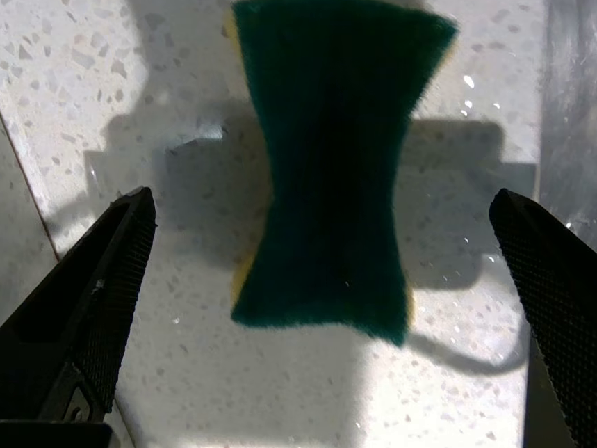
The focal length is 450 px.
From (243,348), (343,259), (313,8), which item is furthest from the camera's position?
(243,348)

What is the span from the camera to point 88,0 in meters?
0.139

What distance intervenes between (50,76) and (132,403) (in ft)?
0.491

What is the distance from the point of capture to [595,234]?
38.0 cm

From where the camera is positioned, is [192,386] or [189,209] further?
[192,386]

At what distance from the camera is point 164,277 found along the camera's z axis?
180 millimetres

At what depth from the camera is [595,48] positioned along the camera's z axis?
33.9cm

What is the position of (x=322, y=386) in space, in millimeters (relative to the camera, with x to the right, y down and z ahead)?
(11, 73, 203)

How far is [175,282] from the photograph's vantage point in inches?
7.15

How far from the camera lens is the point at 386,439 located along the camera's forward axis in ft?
0.704

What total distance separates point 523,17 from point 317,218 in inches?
3.38

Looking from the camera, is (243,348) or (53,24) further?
(243,348)

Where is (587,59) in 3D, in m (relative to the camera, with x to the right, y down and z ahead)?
(0.217, -0.124, 0.343)

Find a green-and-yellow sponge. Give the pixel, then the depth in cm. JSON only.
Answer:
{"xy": [331, 170], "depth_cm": 13.8}

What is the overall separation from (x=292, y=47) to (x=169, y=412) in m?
0.177

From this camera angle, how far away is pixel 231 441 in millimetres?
223

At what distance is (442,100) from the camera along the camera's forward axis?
15.0 centimetres

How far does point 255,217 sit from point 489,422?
138 mm
